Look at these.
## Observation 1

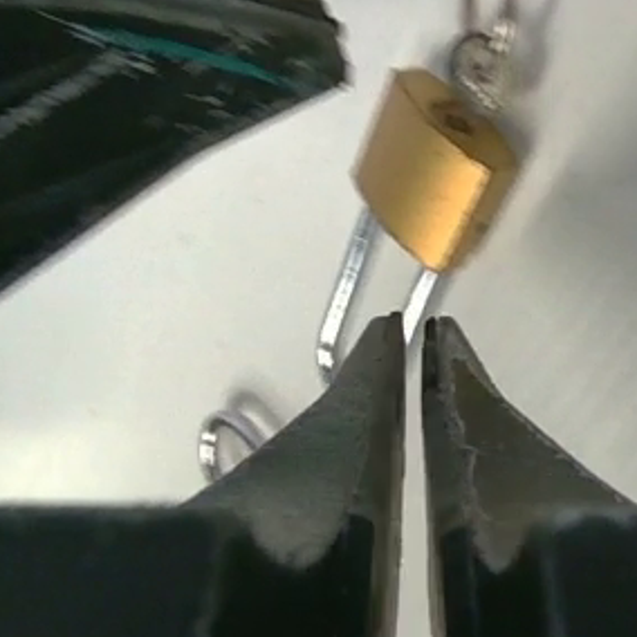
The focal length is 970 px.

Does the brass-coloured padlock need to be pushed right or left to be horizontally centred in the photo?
left
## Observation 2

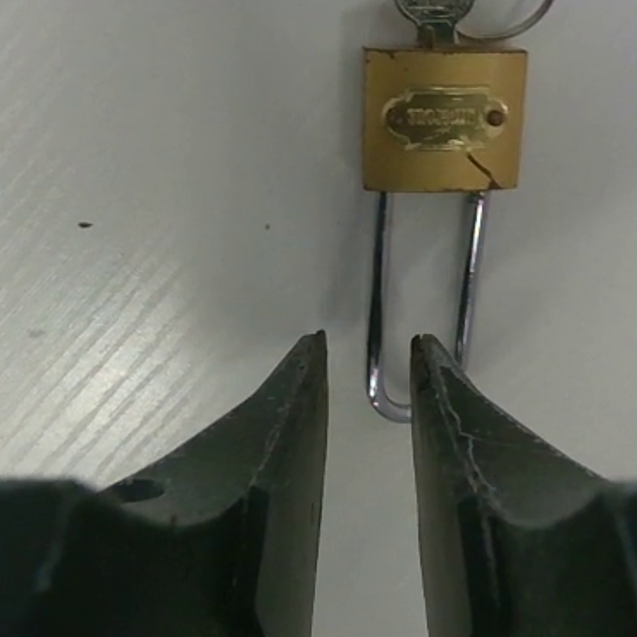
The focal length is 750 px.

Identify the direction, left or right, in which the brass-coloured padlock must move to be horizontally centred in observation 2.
left
